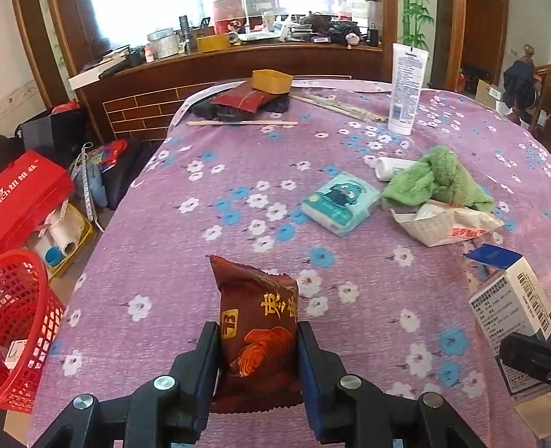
**Range to the surface at (251, 141)?
Options: 76.3 cm | 258.1 cm | 140.3 cm | 41.5 cm**
41.5 cm

**Quick one: the surface at (301, 151) or the surface at (240, 84), which is farther out from the camera?
Options: the surface at (240, 84) | the surface at (301, 151)**
the surface at (240, 84)

**closer to camera: the surface at (188, 401) or the surface at (37, 321)?
Options: the surface at (37, 321) | the surface at (188, 401)**
the surface at (188, 401)

